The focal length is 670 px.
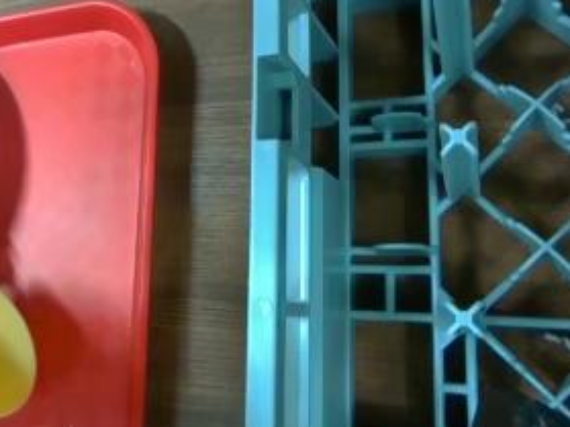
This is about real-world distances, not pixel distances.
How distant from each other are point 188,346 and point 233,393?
3.1cm

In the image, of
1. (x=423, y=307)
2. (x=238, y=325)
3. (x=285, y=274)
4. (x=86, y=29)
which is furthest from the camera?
(x=86, y=29)

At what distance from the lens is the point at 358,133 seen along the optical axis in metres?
0.306

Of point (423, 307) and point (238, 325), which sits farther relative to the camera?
point (238, 325)

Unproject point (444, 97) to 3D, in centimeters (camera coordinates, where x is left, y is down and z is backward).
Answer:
(-6.7, -5.1, -30.1)

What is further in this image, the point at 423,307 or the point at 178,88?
the point at 178,88

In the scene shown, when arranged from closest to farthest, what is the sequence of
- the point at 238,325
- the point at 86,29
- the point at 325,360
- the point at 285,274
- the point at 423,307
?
1. the point at 285,274
2. the point at 325,360
3. the point at 423,307
4. the point at 238,325
5. the point at 86,29

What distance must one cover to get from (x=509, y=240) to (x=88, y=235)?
0.200 m

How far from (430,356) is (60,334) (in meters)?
0.183

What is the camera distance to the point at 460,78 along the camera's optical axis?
0.300 m

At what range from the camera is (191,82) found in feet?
1.122

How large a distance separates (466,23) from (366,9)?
2.84 inches

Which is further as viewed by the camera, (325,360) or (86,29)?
(86,29)

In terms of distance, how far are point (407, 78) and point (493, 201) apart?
0.064 m

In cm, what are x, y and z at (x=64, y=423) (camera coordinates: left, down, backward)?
(11.3, 10.8, -33.1)

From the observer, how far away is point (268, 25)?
8.79 inches

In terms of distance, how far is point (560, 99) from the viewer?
289mm

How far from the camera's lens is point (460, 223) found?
0.292 metres

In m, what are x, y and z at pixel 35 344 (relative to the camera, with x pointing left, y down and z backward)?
(0.134, 0.071, -0.343)

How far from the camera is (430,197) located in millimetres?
293

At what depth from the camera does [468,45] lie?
27.3 centimetres

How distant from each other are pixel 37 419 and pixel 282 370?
0.188 meters

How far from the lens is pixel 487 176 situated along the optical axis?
0.960 ft
